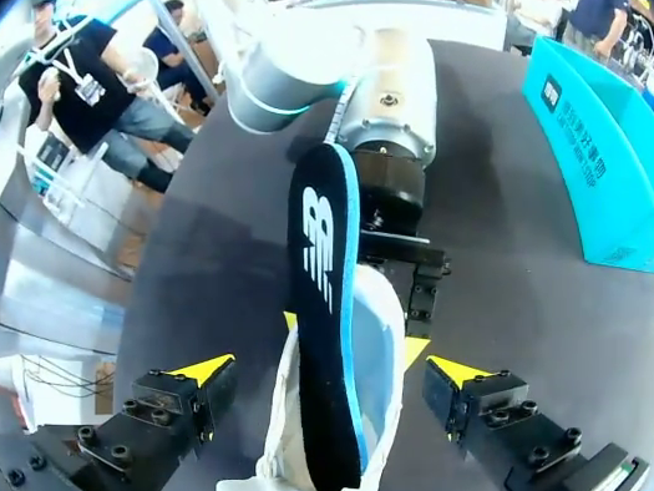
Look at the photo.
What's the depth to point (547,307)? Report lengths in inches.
About 8.0 in.

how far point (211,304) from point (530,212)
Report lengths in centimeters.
roughly 40.6 cm

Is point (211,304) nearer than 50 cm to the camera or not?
yes

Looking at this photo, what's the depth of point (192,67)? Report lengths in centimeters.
Its depth is about 102.3 cm.

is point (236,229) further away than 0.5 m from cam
no

